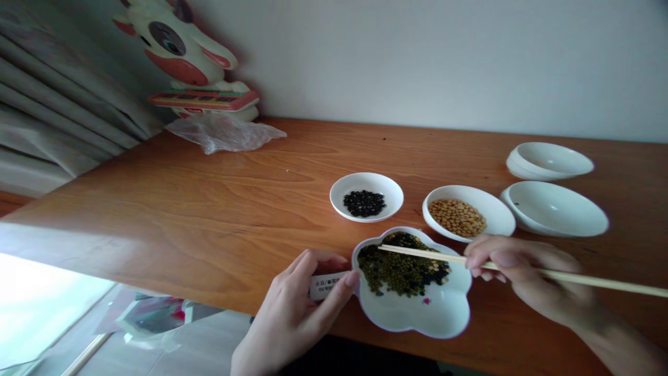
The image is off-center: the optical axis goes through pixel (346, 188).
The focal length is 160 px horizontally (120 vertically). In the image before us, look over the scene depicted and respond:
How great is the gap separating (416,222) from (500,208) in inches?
4.77

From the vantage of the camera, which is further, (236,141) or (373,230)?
(236,141)

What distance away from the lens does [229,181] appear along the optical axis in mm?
358

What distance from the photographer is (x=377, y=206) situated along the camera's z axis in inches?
11.57

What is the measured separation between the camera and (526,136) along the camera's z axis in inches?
17.65

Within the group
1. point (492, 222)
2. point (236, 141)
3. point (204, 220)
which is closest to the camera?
point (492, 222)

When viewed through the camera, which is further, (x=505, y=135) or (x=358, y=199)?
(x=505, y=135)

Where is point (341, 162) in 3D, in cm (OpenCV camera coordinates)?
(-1.3, -8.2, 38.5)

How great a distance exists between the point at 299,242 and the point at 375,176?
192 millimetres

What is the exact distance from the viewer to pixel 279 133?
0.437m

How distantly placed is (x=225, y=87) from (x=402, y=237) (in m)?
0.648

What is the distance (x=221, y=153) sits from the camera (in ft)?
1.369

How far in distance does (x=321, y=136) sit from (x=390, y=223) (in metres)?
0.357

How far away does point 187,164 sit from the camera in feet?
1.301

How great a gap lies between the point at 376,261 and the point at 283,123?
561 mm

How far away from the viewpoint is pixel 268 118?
538 millimetres

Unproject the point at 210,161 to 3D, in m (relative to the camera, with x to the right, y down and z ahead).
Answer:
(-0.336, -0.089, 0.401)

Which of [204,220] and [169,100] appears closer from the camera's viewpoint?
[204,220]

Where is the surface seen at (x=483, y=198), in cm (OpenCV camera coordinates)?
(21.7, 2.1, 25.6)

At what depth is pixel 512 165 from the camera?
1.103ft

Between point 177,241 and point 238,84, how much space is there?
50.5 cm

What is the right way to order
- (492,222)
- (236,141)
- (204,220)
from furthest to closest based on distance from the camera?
1. (236,141)
2. (204,220)
3. (492,222)

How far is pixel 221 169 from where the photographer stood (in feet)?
1.254
